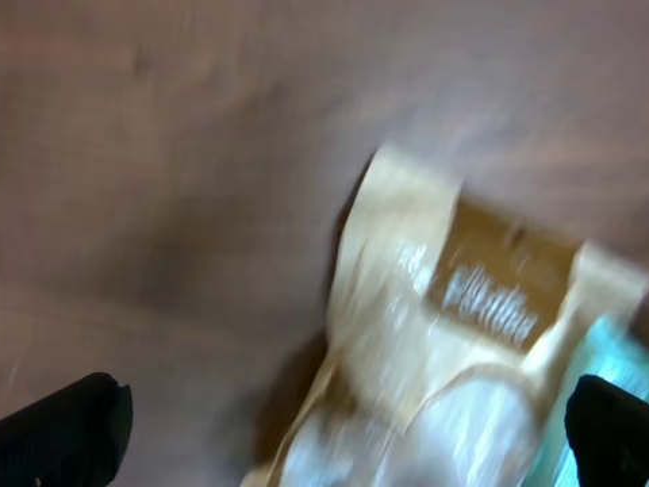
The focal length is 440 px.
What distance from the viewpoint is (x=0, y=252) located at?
215mm

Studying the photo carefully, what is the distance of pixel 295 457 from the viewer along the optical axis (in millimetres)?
195

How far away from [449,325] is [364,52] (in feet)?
0.433

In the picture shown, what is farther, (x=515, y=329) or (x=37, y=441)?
(x=515, y=329)

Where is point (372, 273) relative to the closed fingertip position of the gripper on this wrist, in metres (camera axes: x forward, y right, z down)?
(0.094, 0.020, -0.021)

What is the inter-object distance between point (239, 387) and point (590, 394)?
0.571 ft

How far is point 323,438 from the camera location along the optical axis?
194mm

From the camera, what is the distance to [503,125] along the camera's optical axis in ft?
0.694

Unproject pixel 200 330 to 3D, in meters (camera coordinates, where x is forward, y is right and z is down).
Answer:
(0.220, -0.062, 0.044)

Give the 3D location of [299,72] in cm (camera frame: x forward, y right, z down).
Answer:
(20.8, -1.2, -8.1)

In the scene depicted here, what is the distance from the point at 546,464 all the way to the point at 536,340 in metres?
0.058

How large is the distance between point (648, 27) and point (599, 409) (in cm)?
21.2

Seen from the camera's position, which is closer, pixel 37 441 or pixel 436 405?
pixel 37 441

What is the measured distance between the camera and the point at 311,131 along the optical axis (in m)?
0.211

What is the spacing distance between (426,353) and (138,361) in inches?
5.59

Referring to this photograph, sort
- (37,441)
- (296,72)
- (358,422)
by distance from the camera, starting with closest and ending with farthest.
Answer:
(37,441) → (358,422) → (296,72)

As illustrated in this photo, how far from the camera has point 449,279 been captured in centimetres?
19.2

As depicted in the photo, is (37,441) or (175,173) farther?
(175,173)

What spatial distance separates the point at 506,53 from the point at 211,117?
14.4 centimetres

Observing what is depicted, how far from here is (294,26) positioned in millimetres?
205

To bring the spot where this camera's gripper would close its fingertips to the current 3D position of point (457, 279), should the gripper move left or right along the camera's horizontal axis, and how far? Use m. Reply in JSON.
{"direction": "right", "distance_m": 0.058}

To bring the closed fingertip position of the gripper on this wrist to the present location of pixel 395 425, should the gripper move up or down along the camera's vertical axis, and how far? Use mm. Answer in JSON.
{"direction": "down", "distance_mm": 44}

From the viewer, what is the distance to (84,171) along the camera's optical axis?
211mm

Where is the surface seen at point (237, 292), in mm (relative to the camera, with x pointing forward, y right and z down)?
(219, -43, 24)

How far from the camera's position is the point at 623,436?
0.074 m

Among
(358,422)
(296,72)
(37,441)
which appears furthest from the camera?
(296,72)

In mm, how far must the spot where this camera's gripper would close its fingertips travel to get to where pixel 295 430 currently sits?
117
